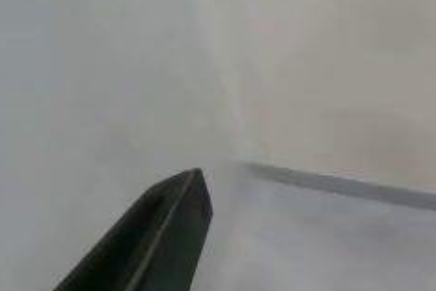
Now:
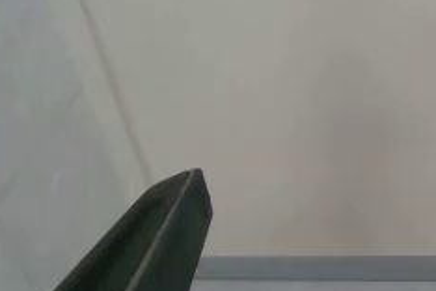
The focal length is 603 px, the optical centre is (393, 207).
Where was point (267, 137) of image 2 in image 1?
[377, 77]
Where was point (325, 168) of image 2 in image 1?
[428, 115]
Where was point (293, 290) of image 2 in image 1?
[369, 209]
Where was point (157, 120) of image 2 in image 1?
[269, 44]
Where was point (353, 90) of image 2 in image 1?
out of view
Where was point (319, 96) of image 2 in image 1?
out of view
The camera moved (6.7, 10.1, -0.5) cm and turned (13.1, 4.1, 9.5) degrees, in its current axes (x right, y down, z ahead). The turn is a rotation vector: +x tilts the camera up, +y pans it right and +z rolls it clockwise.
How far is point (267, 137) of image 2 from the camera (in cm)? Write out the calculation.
Match in image 1: (377, 77)
Lens distortion: small
Corrected for the turn = (377, 77) rotated by (-13.1, -4.1, -9.5) degrees = (325, 224)
Disparity in y = 224 - 137 = 87 px
Pixels from centre = 224 - 207 = 17 px
Depth = (focal length * move down - pixels from centre * move ahead) / disparity = (603 * 10.1 - 17 * (-0.5)) / 87 = (6090.3 - (-8.5)) / 87 = 6098.8 / 87 = 70.1 cm
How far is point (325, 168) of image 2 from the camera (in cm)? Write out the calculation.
Match in image 1: (428, 115)
Lens distortion: small
Corrected for the turn = (428, 115) rotated by (-13.1, -4.1, -9.5) degrees = (381, 252)
Disparity in y = 252 - 168 = 84 px
Pixels from centre = 252 - 207 = 45 px
Depth = (focal length * move down - pixels from centre * move ahead) / disparity = (603 * 10.1 - 45 * (-0.5)) / 84 = (6090.3 - (-22.5)) / 84 = 6112.8 / 84 = 72.8 cm
